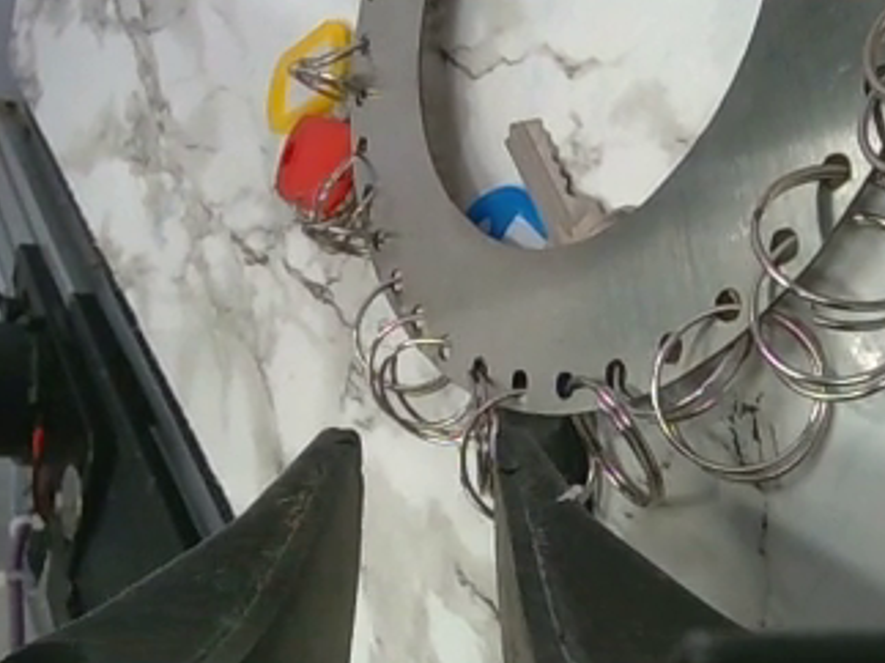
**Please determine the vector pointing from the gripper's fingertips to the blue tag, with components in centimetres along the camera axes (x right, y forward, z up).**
(1.3, 5.0, 3.8)

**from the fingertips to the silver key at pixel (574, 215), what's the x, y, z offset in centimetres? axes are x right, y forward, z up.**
(2.4, 3.3, 3.7)

